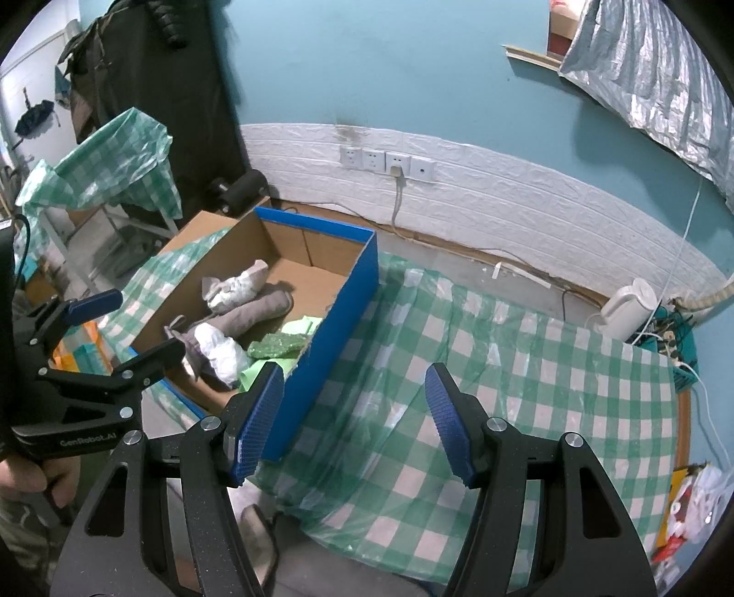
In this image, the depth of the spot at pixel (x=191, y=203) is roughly 96.5 cm.
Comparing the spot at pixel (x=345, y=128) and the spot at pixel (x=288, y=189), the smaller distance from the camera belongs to the spot at pixel (x=345, y=128).
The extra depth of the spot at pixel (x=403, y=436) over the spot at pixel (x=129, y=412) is 21.4 cm.
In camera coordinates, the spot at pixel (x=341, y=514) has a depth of 24.4 cm.
